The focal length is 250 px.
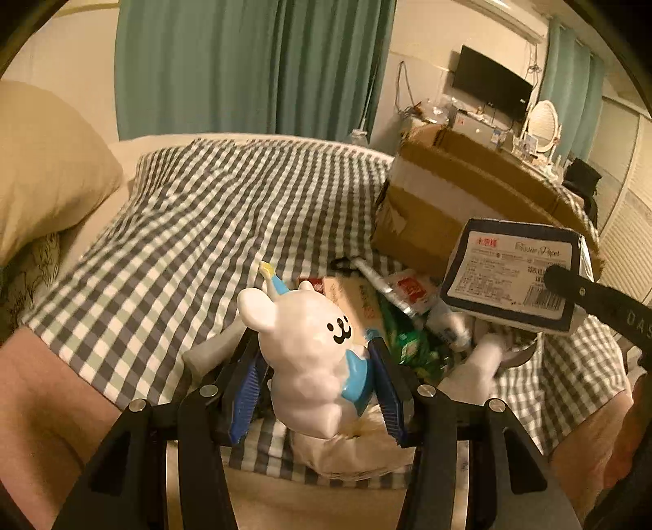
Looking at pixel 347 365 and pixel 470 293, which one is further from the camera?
pixel 470 293

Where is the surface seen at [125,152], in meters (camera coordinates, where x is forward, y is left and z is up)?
(0.487, 0.540, 0.359)

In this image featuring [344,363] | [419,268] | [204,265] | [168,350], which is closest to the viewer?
[344,363]

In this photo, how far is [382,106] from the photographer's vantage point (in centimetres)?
164.8

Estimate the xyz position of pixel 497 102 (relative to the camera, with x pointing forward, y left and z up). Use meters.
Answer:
(1.268, -1.500, 1.473)

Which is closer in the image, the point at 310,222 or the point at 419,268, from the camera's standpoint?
the point at 419,268

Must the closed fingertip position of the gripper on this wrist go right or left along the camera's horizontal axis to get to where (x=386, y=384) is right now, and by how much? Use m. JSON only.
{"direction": "right", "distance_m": 0.025}

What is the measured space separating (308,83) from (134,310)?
2.225 m

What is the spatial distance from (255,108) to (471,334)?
2.132 meters

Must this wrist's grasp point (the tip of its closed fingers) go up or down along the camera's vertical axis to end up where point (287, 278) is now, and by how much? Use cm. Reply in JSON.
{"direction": "up", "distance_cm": 3.6}

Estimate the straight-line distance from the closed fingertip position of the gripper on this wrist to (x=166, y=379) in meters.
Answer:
0.112

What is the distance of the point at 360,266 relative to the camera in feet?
0.743

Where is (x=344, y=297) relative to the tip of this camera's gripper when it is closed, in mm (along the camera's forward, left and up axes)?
(92, -25, 19)

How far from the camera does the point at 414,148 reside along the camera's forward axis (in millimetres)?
196

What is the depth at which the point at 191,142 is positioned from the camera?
20.15 inches

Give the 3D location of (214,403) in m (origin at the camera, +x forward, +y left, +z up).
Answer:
(0.067, 0.032, -0.039)

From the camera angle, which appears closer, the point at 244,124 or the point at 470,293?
the point at 470,293

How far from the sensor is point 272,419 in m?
0.166

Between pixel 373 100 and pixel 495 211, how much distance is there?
203.6 cm

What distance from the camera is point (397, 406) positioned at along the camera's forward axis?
0.069 m

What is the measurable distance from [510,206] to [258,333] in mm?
232

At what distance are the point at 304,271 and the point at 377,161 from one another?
37.5cm

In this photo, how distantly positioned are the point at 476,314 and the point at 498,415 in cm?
13.0

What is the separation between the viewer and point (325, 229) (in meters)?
0.335

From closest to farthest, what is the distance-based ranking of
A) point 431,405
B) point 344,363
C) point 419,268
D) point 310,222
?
point 431,405
point 344,363
point 419,268
point 310,222

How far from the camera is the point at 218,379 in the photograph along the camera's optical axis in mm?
78

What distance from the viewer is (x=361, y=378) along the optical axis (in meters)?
0.096
